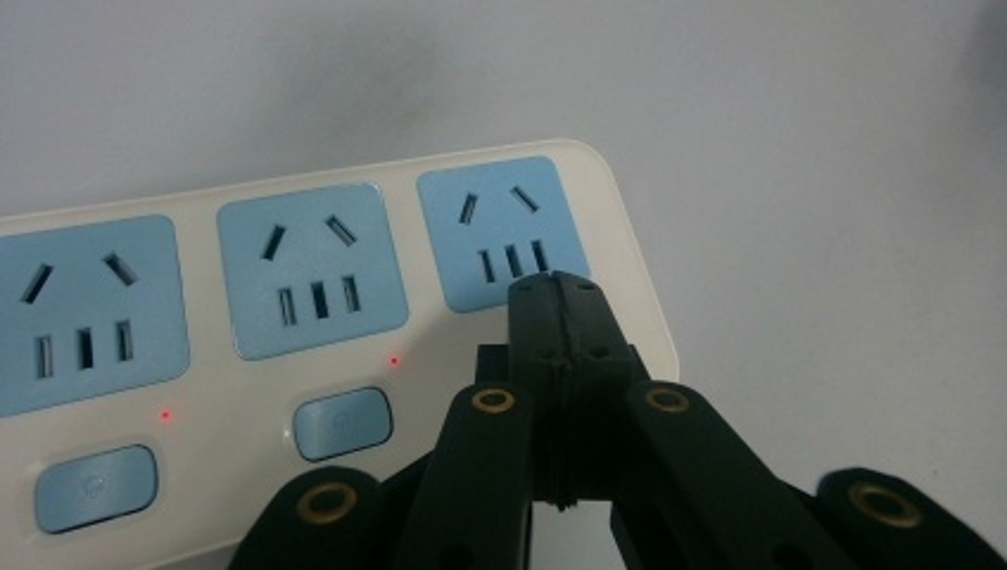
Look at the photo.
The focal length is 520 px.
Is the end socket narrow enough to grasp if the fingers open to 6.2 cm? Yes
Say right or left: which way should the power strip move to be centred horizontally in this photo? right
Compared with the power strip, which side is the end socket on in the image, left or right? right
